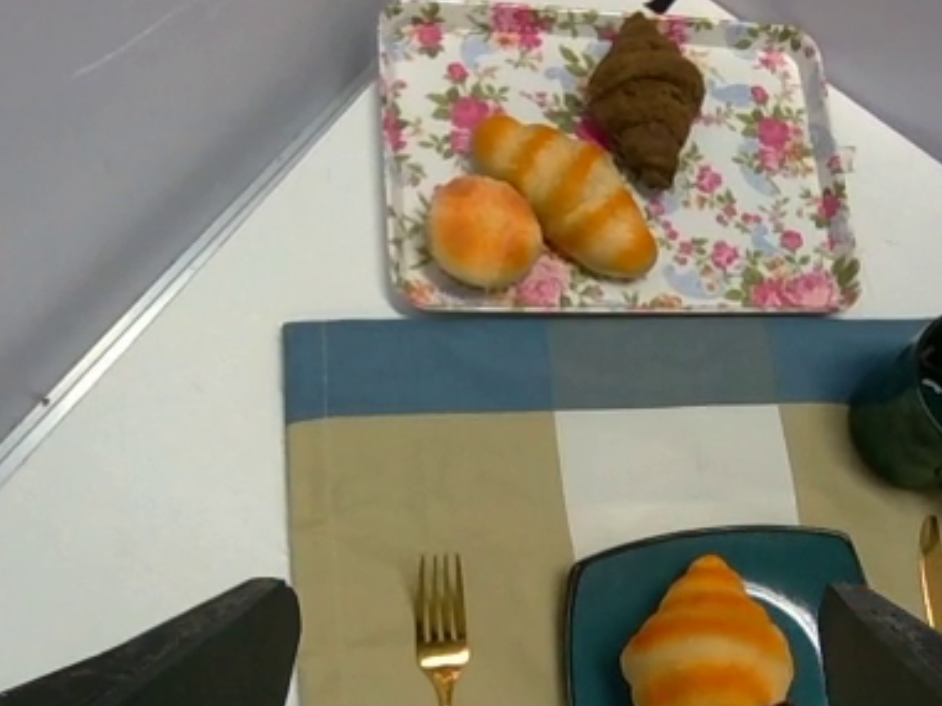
The sideways correction needed to align the end effector with the croissant at pixel (x=710, y=660) is 2.5 inches right.
The horizontal offset in the image from the tool tip to the round bun at pixel (x=484, y=229) is 2.2 inches left.
To be level with the round bun at pixel (x=484, y=229), the gripper must still advance 14.9 inches.
The approach-axis offset between the TCP and the croissant at pixel (x=710, y=660) is 6.1 inches.
